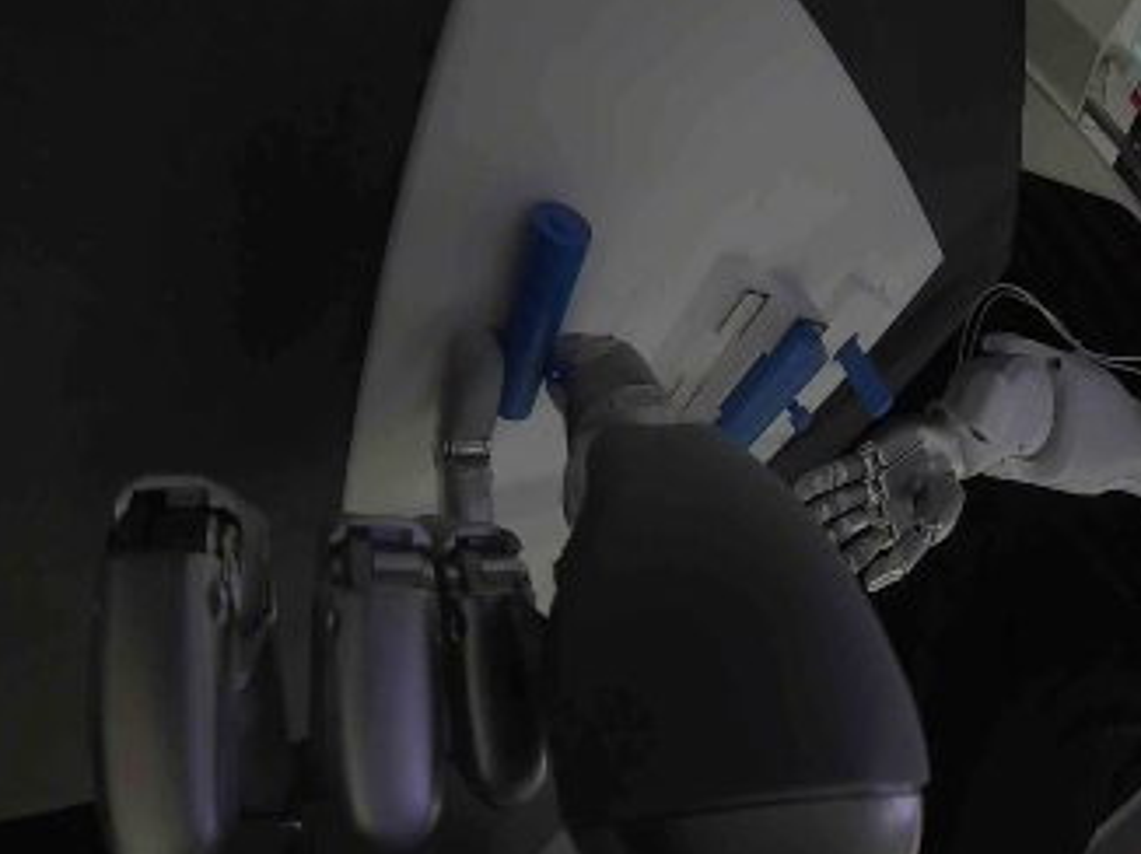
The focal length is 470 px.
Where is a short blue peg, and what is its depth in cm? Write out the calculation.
Location: (540, 306)
Edges: (512, 417), (565, 203)
Apparent span = sqrt((565 - 512)^2 + (417 - 203)^2) = 220 px
True span: about 5.5 cm
Depth = focal length * true span / apparent span = 470 * 5.5 / 220 = 11.8 cm
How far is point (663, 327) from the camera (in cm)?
15.7
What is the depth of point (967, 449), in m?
0.335
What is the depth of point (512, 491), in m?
0.193
